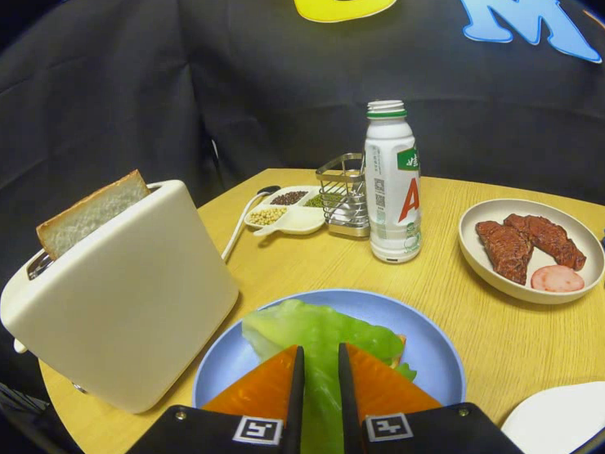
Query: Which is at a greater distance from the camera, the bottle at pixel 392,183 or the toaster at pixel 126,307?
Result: The bottle is farther.
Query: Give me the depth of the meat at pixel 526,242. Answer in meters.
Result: The camera is 0.235 meters from the meat at pixel 526,242.
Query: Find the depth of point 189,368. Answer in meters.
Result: Around 0.207 meters.
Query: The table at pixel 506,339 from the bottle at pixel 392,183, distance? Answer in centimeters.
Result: I get 20.9 centimeters.
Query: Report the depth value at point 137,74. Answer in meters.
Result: Approximately 0.541 meters.
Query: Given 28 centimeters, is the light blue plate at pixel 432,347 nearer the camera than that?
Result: yes
